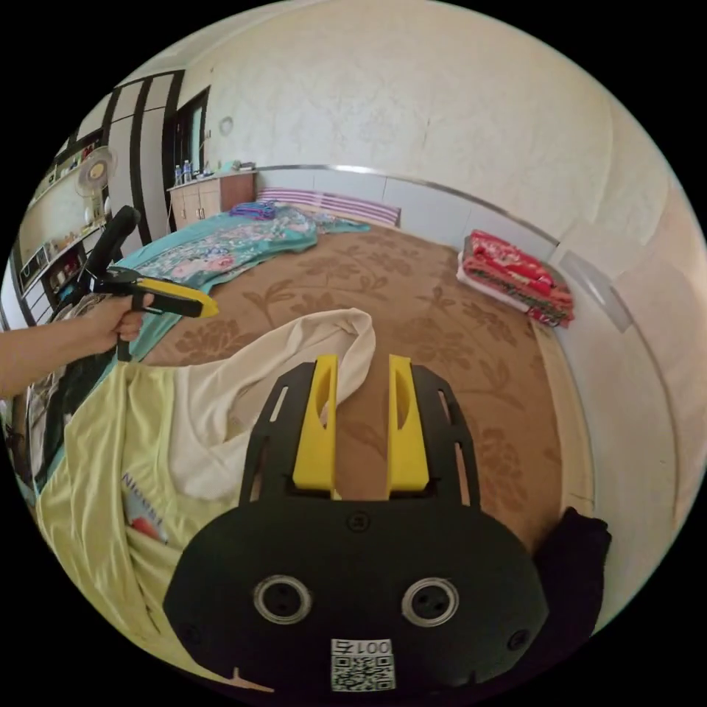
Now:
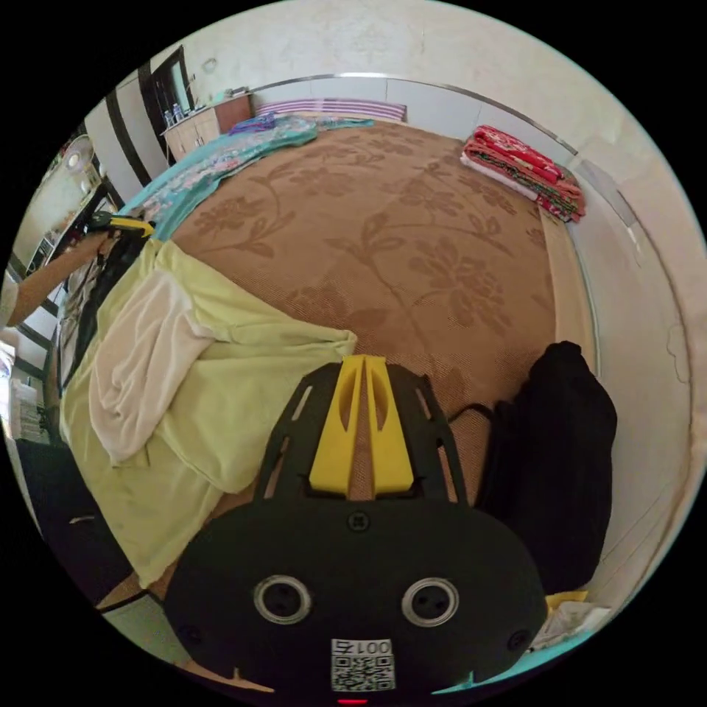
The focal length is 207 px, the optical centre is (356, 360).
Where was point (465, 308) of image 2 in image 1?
[489, 497]
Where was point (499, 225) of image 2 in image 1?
[507, 369]
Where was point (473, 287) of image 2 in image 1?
[495, 468]
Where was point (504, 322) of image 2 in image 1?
[521, 495]
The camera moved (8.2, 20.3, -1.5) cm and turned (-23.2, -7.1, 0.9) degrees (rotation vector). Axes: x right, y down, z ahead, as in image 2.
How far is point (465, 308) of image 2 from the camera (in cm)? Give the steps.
In image 1: (489, 497)
Lens distortion: too large to triangulate
Depth by eye ≈ 32.5 cm
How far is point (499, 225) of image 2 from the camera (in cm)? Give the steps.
In image 1: (507, 369)
Lens distortion: too large to triangulate
Depth by eye ≈ 41.8 cm
